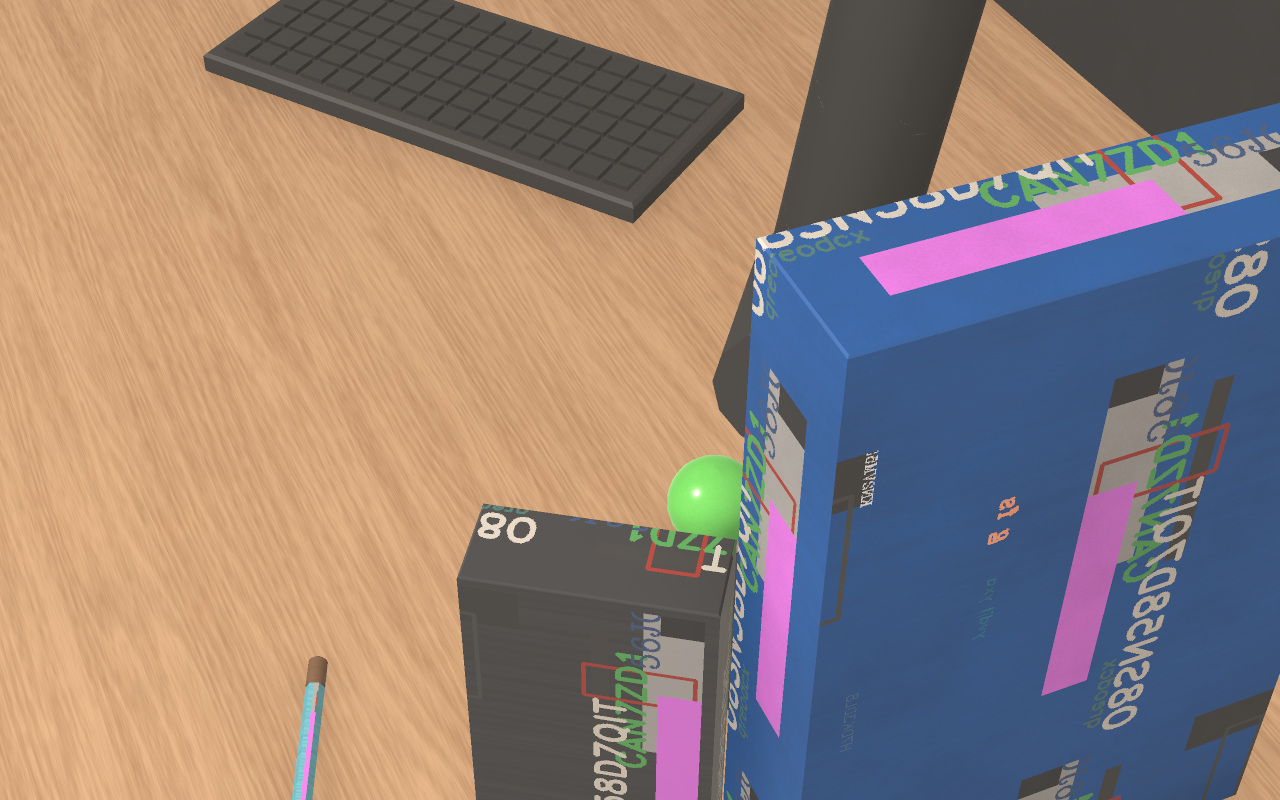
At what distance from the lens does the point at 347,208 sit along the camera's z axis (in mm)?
1062

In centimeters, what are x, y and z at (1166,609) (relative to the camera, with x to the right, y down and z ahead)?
(18.2, 7.2, 65.9)

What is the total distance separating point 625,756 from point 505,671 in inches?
2.18

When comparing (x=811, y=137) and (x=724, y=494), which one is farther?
(x=724, y=494)

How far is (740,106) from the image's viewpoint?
1.128 m

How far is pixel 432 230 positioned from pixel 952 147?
1.004ft

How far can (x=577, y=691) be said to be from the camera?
2.129ft

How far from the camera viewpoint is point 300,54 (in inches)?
45.15

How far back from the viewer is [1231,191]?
566 mm

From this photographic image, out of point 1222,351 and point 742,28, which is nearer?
point 1222,351

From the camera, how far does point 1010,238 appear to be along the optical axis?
54.8cm

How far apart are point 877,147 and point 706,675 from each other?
181 millimetres

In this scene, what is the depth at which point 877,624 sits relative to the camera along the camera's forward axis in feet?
1.954

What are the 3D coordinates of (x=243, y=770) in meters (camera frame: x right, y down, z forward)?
(-0.162, 0.152, 0.781)

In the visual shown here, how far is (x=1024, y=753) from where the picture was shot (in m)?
0.684

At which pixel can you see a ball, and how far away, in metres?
[707,497], 0.845 metres

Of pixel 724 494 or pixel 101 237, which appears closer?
pixel 724 494

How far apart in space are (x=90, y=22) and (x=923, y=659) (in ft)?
2.621
